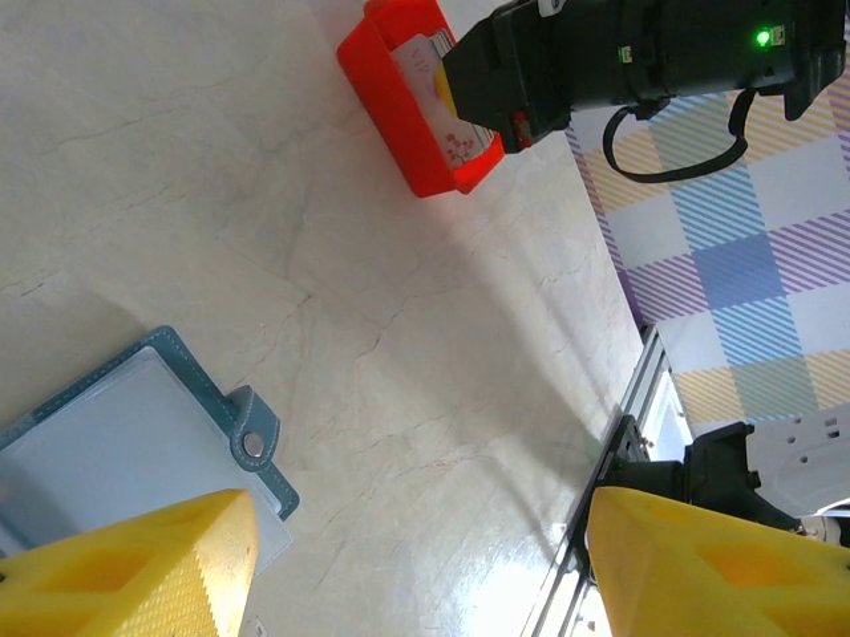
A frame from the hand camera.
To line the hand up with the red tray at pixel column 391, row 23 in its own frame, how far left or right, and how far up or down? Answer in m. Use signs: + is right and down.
(-0.017, -0.099)

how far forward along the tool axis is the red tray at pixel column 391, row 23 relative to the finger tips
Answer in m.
0.323

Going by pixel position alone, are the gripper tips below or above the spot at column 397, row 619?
above

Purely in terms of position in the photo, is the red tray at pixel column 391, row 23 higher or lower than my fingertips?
higher

